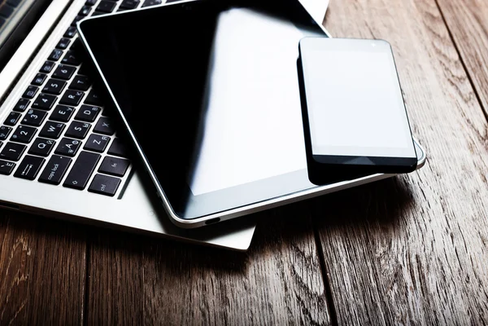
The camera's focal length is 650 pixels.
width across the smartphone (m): 0.069
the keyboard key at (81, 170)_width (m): 0.014
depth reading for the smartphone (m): 0.444
